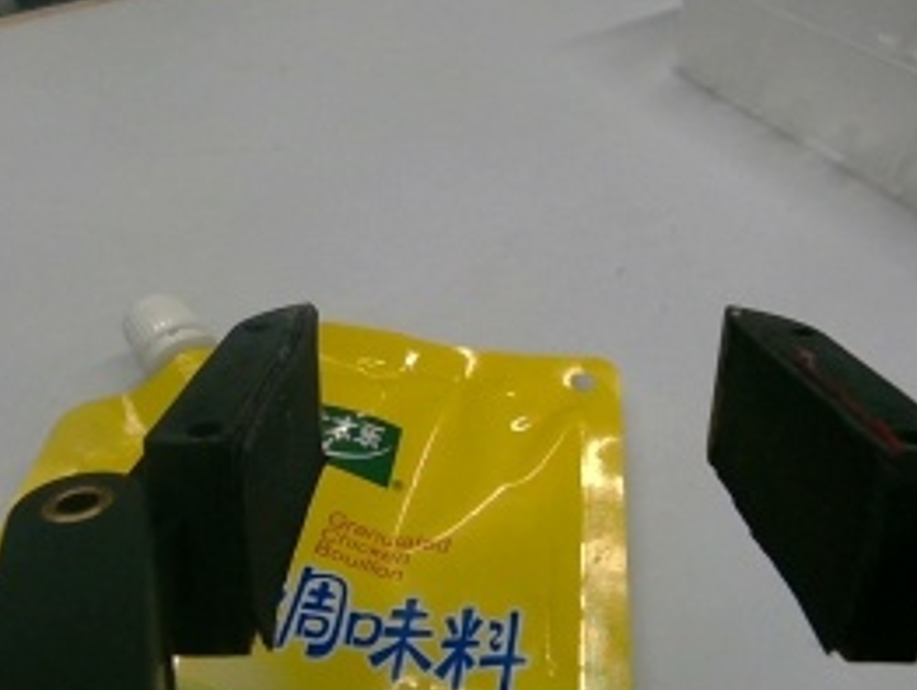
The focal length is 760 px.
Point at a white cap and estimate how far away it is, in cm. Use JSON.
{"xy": [162, 327], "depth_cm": 22.2}
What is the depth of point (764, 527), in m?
0.09
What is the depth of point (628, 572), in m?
0.19
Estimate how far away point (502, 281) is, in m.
0.27
